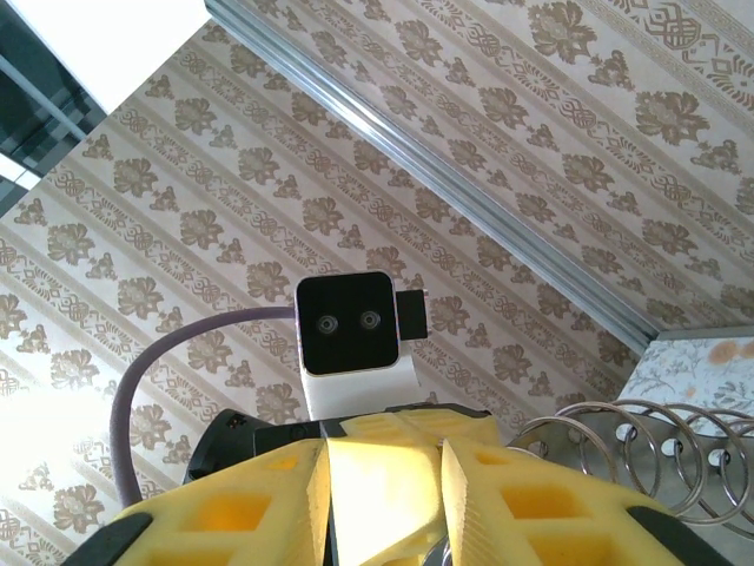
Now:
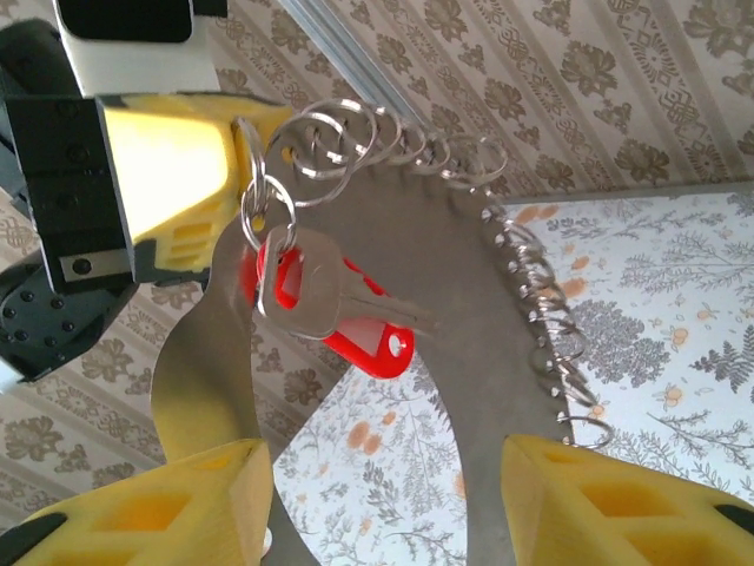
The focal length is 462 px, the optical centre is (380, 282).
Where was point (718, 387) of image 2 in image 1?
out of view
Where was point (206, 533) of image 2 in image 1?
on the gripper
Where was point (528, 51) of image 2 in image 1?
[690, 192]
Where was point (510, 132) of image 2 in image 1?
[680, 266]
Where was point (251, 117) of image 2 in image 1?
moved
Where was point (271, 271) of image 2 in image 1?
moved
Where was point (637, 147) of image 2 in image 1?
out of view
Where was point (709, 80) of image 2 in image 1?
out of view
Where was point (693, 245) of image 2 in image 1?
out of view
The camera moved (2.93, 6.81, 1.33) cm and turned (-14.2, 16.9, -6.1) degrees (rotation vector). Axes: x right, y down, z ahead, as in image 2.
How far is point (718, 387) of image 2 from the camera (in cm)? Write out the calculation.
In image 1: out of view, so can't triangulate
Depth by eye ≈ 34.5 cm
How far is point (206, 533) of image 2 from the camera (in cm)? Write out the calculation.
In image 1: it moves with the camera, so can't triangulate
Depth by eye ≈ 6.1 cm
